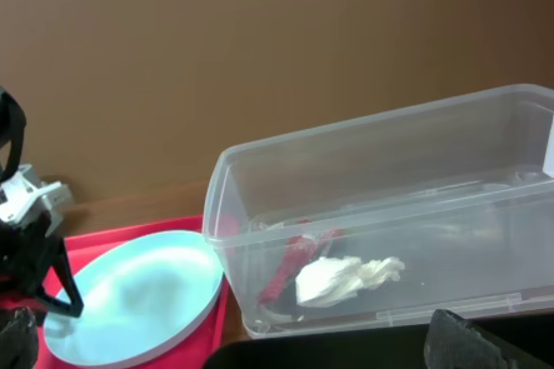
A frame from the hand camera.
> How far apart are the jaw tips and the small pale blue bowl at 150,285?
about 349 mm
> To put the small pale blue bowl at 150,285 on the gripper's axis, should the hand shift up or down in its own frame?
down
